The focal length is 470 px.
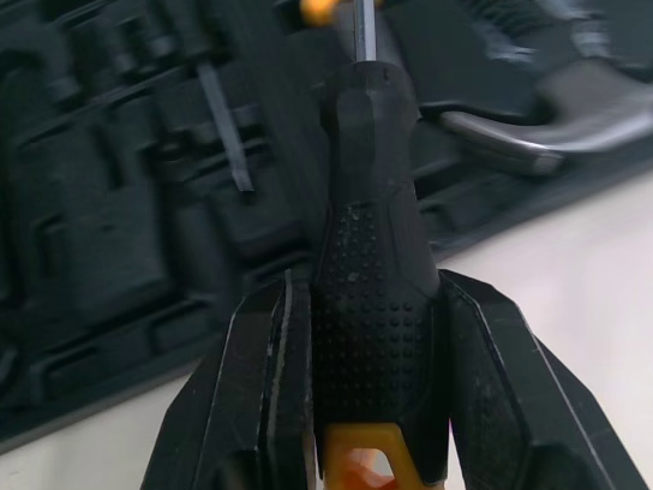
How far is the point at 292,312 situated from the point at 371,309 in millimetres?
14

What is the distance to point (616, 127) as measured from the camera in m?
0.17

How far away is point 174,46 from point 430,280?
0.21 metres

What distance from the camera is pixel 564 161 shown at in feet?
0.57

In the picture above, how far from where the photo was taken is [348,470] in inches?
3.12

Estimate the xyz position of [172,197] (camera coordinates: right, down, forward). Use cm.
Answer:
(-6.7, -2.1, 20.6)

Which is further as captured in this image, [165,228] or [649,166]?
[165,228]

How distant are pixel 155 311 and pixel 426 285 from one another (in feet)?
0.47

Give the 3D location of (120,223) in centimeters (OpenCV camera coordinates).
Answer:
(-8.7, -0.9, 20.1)

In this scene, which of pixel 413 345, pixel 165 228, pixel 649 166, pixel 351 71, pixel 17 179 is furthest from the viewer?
pixel 17 179

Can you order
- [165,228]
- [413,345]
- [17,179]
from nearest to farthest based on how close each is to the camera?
[413,345]
[165,228]
[17,179]

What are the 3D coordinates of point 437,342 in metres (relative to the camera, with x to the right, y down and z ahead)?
(0.019, 0.016, 0.079)

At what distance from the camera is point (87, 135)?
0.22 meters

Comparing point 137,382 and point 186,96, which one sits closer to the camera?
point 137,382

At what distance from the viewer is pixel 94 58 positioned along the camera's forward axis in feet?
0.81

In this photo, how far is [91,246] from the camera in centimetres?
19.9

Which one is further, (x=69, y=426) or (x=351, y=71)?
(x=69, y=426)

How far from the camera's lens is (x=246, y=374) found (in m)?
0.06

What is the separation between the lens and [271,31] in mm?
218

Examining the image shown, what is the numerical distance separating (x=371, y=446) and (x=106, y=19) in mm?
261

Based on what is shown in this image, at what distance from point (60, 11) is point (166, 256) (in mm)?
173

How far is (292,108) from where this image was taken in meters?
0.20

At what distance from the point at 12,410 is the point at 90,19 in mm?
197
